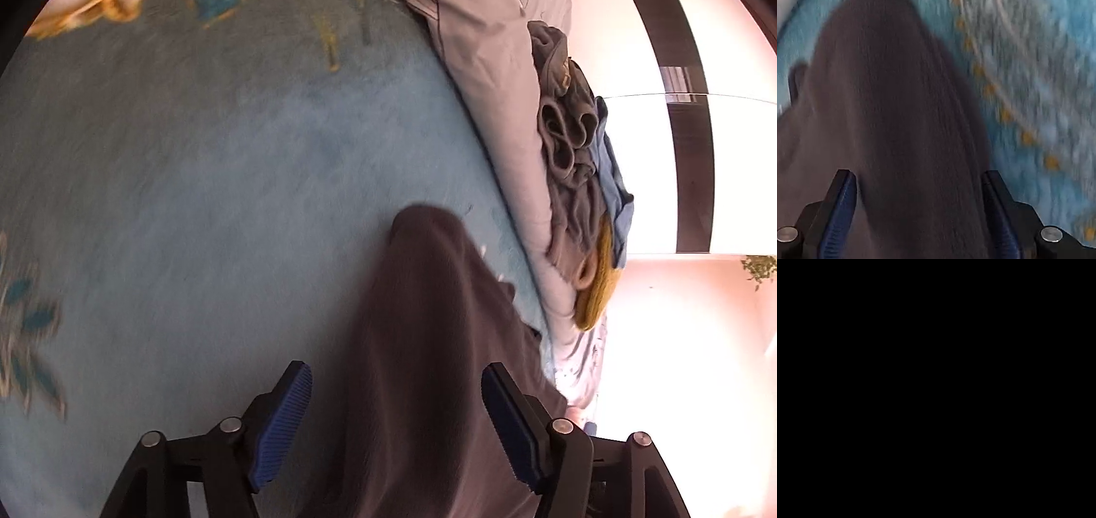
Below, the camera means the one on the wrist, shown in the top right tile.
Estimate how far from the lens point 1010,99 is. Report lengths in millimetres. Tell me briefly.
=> The distance from the camera to point 1010,99 is 143 mm.
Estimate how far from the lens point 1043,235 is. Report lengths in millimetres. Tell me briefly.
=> The distance from the camera to point 1043,235 is 79 mm.
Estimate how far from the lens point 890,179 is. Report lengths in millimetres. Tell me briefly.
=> The distance from the camera to point 890,179 is 124 mm.
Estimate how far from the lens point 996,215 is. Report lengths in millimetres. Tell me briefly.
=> The distance from the camera to point 996,215 is 98 mm.
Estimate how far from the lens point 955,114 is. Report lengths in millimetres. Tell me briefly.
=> The distance from the camera to point 955,114 is 128 mm.
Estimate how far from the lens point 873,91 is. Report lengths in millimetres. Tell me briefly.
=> The distance from the camera to point 873,91 is 134 mm.
